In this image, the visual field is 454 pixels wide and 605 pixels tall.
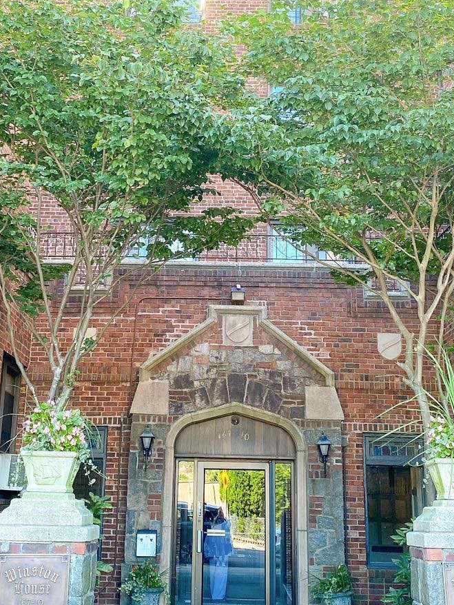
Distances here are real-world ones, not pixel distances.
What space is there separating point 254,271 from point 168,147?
19.1 ft

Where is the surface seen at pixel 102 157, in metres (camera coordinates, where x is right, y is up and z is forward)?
(-1.24, 1.44, 8.56)

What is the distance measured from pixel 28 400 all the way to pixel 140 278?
2.56 metres

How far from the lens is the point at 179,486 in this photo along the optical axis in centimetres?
1328

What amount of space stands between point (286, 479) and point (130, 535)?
240 centimetres

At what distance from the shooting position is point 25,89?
8.10 metres

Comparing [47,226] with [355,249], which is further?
[47,226]

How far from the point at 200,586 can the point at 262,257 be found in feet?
16.3

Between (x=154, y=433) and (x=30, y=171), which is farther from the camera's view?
(x=154, y=433)

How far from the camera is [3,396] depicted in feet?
41.6

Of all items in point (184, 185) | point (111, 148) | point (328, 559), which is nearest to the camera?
point (111, 148)

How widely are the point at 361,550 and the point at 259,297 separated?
13.0 ft

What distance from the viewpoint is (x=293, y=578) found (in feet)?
42.4

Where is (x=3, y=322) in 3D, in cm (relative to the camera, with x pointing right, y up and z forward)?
(-311, -26, 1219)

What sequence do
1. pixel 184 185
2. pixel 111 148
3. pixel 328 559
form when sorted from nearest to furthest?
pixel 111 148
pixel 184 185
pixel 328 559

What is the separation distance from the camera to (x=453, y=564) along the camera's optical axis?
6.38 meters

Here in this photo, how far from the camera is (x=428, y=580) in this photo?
640 centimetres

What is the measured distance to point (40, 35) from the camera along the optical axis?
8.12m

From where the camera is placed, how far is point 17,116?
8.18m

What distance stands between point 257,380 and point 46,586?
23.1ft

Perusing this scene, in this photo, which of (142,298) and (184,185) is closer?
(184,185)

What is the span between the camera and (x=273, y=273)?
13878mm

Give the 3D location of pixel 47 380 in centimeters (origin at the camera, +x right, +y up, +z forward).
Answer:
(-276, -117, 1359)
